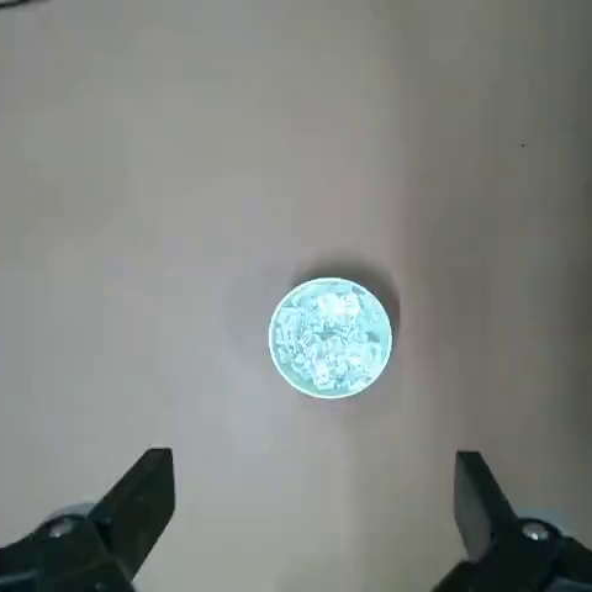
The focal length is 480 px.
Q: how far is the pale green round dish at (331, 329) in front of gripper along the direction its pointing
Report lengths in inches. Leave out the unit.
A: 15.0
